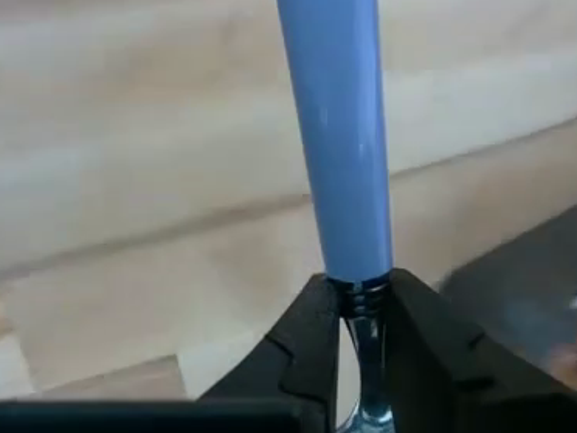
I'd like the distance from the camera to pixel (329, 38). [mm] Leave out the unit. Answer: 74
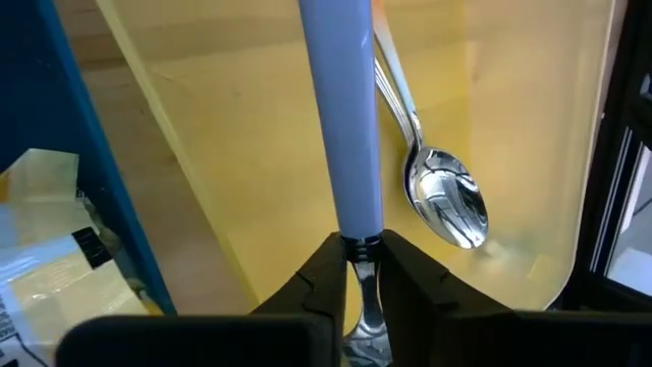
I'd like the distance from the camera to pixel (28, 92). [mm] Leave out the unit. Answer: 95
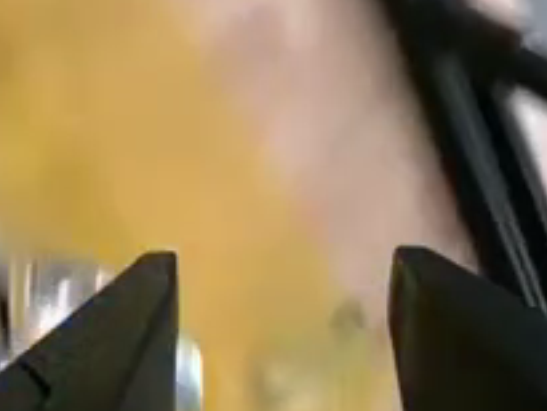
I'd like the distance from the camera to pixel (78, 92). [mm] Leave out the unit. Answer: 295
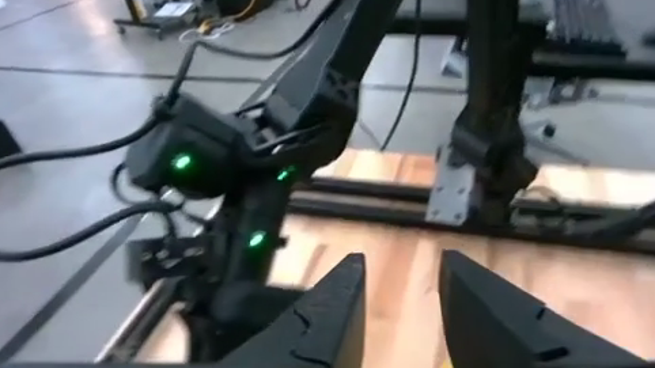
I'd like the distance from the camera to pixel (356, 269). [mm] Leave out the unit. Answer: 94
